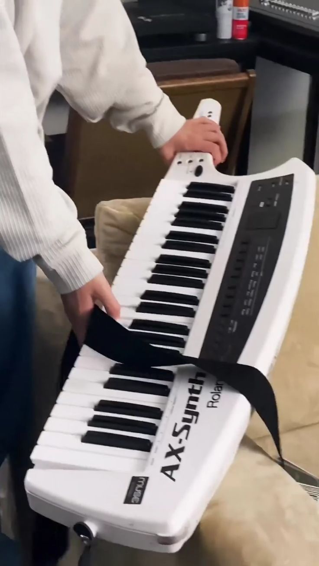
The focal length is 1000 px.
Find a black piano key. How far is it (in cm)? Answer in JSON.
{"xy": [117, 441], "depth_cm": 131.5}
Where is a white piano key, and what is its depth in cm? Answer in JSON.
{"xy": [84, 460], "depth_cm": 128.8}
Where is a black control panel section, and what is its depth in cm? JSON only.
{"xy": [249, 268], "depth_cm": 153.0}
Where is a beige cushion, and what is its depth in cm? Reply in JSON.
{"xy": [116, 231], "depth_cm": 173.0}
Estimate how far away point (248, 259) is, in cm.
155.0
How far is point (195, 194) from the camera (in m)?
1.704
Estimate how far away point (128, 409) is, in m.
1.360
